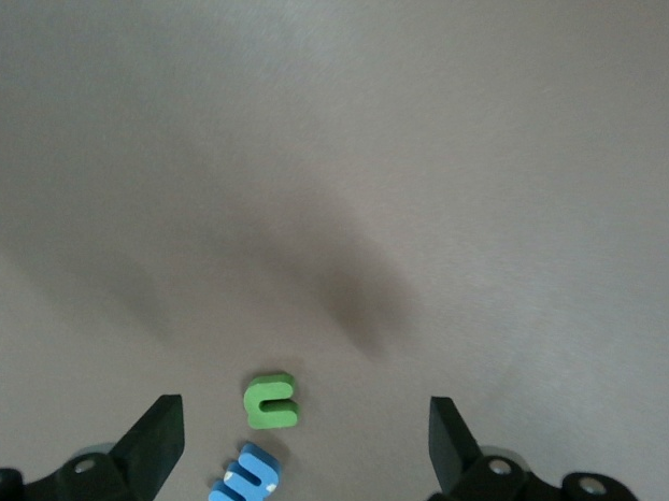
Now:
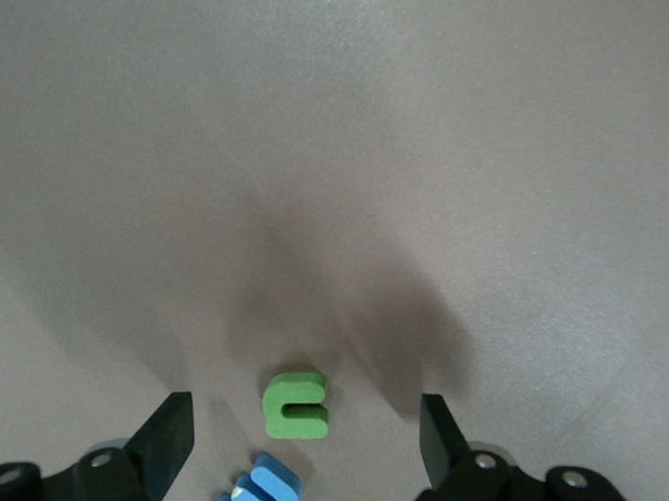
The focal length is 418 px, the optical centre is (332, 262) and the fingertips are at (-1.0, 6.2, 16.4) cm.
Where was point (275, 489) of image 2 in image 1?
[259, 471]
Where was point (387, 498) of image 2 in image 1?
[350, 471]
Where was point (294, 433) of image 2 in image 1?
[271, 424]
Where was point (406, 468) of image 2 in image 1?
[362, 445]
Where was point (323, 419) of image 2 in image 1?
[293, 411]
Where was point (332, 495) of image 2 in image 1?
[305, 471]
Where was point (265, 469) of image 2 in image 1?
[250, 455]
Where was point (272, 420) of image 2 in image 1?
[252, 415]
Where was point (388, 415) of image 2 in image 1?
[345, 404]
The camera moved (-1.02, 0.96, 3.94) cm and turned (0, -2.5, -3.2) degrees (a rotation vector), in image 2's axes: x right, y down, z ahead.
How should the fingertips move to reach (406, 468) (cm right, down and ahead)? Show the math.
Same point in image 1: (362, 445)
Lens distortion: small
Corrected for the turn = (362, 445) rotated by (0, 2.5, 3.2) degrees = (370, 448)
Parallax in x = 370 - 406 = -36 px
Pixels from centre = 370 - 332 = 38 px
Depth = (focal length · move right - pixels from centre · move ahead) / parallax = (418 · (-1.02) - 38 · 3.94) / (-36) = (-426.36 - 149.72) / (-36) = -576.08 / (-36) = 16.0 cm
Right of the camera = (x - centre x) · depth / focal length = (406 - 332) · 16.0 / 418 = 2.8 cm
Down from the camera = (y - centre y) · depth / focal length = (468 - 262) · 16.0 / 418 = 7.9 cm
From the fingertips = (right, down, depth) - fingertips = (2.8, 7.9, 16.0) - (-1.0, 6.2, 16.4) = (3.8, 1.7, -0.4) cm
If I closed now, would that point be between the fingertips? maybe
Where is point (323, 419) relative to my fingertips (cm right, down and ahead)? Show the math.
Same point in image 1: (293, 411)
Lens distortion: small
Corrected for the turn = (293, 411) rotated by (0, 2.5, 3.2) degrees = (303, 409)
Parallax in x = 303 - 323 = -20 px
Pixels from centre = 303 - 332 = -29 px
Depth = (focal length · move right - pixels from centre · move ahead) / parallax = (418 · (-1.02) - (-29) · 3.94) / (-20) = (-426.36 - (-114.26)) / (-20) = -312.1 / (-20) = 15.6 cm
Right of the camera = (x - centre x) · depth / focal length = (323 - 332) · 15.6 / 418 = -0.3 cm
Down from the camera = (y - centre y) · depth / focal length = (419 - 262) · 15.6 / 418 = 5.9 cm
From the fingertips = (right, down, depth) - fingertips = (-0.3, 5.9, 15.6) - (-1.0, 6.2, 16.4) = (0.7, -0.3, -0.8) cm
If I closed now, would that point be between the fingertips? yes
